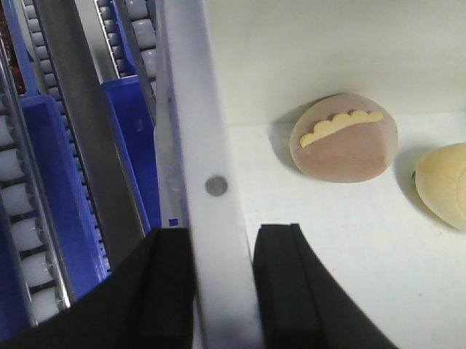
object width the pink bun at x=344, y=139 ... 3.6 in
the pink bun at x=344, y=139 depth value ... 11.5 in
